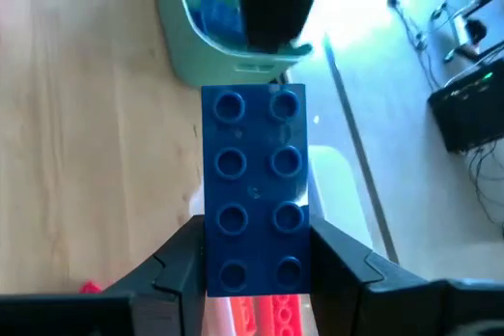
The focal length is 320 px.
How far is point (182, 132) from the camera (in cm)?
31.8
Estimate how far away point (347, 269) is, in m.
0.067
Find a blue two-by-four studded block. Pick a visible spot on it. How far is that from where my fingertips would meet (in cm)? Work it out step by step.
Where the fingertips would meet: at (253, 228), depth ~ 10.9 cm
Blue two-by-four studded block: at (256, 149), depth ~ 9.1 cm
Ahead = object depth - fingertip depth = 9.1 - 10.9 = -1.8 cm
Right of the fingertips ~ -0.1 cm
Down from the fingertips ~ -2.6 cm
Distance = sqrt(ahead**2 + right**2 + down**2) = sqrt((-1.8)**2 + (-0.1)**2 + (-2.6)**2) = 3.2 cm
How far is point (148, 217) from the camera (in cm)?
27.5
